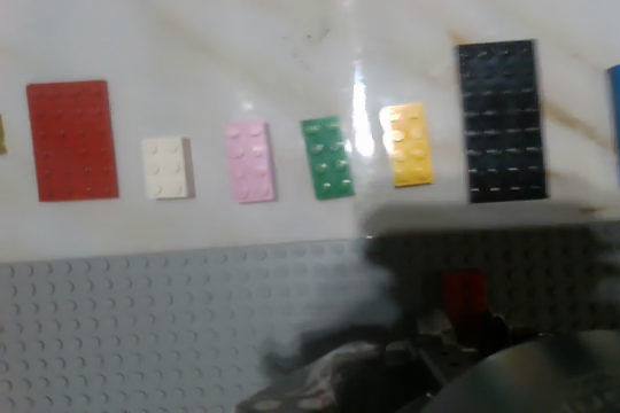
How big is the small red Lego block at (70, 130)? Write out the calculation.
True size ≈ 4.7 cm
Endpoints: (66, 82), (78, 199)
Size in pixels = sqrt((78 - 66)^2 + (199 - 82)^2) = 118 px
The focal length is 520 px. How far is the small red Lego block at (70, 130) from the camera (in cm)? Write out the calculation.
Distance = focal length * true size / size in pixels = 520 * 4.7 / 118 = 20.7 cm
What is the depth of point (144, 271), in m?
0.215
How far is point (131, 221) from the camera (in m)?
0.215
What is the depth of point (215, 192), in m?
0.214
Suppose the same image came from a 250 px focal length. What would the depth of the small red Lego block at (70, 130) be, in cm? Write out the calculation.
Distance = focal length * true size / size in pixels = 250 * 4.7 / 118 = 10.0 cm
